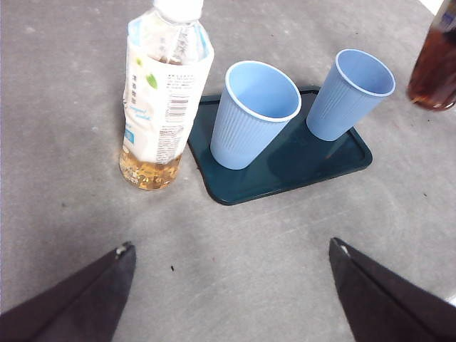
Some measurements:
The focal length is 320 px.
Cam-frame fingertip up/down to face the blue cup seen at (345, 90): up
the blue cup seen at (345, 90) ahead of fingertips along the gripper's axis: 29.9 cm
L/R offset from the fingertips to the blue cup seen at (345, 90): right 13.6 cm
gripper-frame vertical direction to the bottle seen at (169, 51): up
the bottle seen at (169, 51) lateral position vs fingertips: left 4.5 cm
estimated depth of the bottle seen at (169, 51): 22.4 cm
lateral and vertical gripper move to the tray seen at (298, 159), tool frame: right 8.7 cm, then down 6.8 cm
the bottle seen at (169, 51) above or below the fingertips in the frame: above
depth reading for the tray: 43.7 cm
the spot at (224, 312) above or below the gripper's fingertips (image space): below
